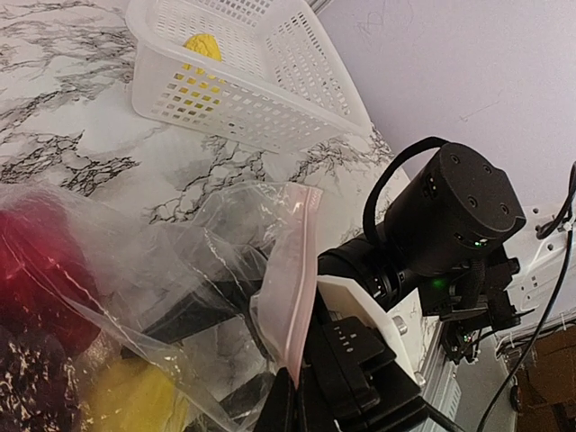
Let me know the depth of the spot at pixel (146, 238). Report lengths in centimeters. Leave out the unit.
Answer:
21.0
Is the zip-top bag at (189, 256) nearer than 40 centimetres to the camera or not?
Answer:
yep
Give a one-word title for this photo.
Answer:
Robotics
Which one's further back, the spot at pixel (102, 252) or the spot at pixel (222, 200)?
Answer:
spot at pixel (222, 200)
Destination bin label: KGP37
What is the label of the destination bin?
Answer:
Bin KGP37
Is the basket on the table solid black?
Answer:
No, the basket is white.
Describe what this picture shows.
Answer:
A black robot arm is at a marble-patterned table with a clear plastic bag holding red and yellow items, and a white perforated basket with something yellow in it sits nearby.
